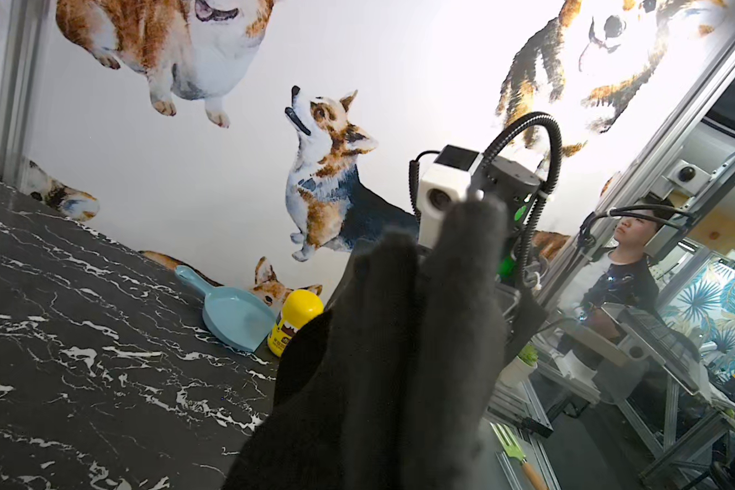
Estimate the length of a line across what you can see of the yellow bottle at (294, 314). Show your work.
Real size ≈ 12.3 cm
Edges: (268, 343), (314, 294)
Size in pixels = √((314 - 268)² + (343 - 294)²) = 67 px
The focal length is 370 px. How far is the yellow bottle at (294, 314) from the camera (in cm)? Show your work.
Depth = focal length · real size / size in pixels = 370 · 12.3 / 67 = 67.9 cm
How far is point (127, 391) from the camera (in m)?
0.500
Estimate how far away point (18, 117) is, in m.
0.670
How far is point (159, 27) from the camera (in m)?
0.622
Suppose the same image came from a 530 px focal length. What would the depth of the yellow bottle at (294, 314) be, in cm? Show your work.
Depth = focal length · real size / size in pixels = 530 · 12.3 / 67 = 97.3 cm
